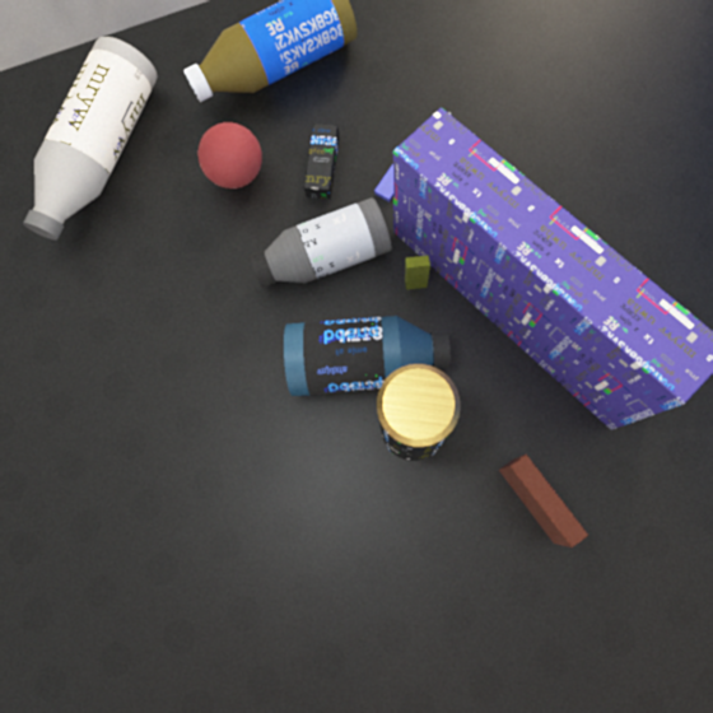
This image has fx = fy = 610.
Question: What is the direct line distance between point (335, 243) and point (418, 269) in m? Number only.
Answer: 0.07

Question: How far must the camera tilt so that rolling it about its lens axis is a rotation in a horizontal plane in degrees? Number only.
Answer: 14

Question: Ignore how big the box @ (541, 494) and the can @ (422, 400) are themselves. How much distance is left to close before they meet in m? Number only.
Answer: 0.05

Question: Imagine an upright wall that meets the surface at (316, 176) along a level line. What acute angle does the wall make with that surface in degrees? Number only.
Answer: 90

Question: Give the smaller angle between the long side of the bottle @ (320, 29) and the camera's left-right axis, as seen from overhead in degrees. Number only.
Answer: 29

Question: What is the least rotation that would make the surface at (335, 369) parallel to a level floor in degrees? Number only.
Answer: 34

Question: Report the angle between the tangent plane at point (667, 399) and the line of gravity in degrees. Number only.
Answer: 1

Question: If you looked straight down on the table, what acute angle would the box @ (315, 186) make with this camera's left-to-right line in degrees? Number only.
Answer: 83

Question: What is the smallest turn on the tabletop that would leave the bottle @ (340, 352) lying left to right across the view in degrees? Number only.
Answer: 3

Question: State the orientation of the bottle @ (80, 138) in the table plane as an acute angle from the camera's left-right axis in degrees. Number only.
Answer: 70

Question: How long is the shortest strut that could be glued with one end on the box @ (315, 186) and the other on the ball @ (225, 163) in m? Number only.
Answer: 0.04

